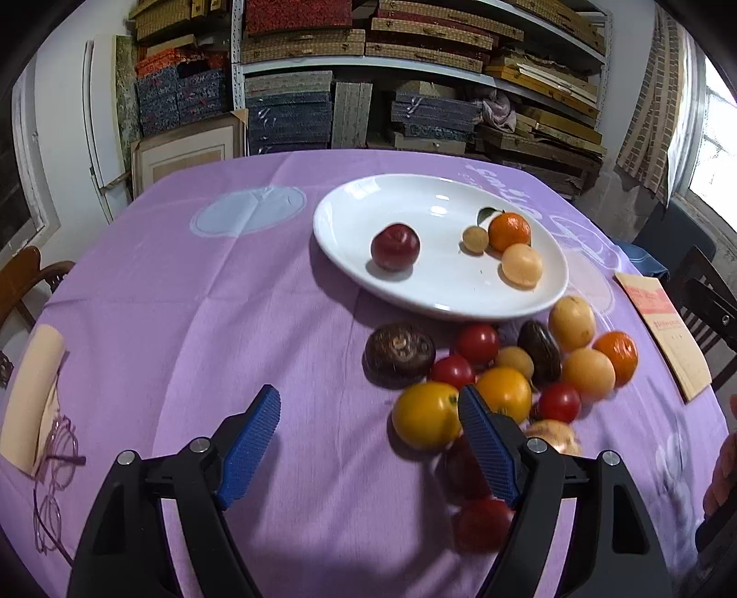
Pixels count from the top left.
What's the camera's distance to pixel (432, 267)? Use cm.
25.0 centimeters
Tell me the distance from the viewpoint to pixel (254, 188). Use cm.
39.1 centimeters
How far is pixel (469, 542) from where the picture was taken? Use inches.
3.7 inches
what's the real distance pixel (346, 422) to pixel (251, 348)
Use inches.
3.4 inches
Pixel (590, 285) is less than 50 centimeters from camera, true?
yes
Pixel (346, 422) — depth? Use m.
0.155 meters
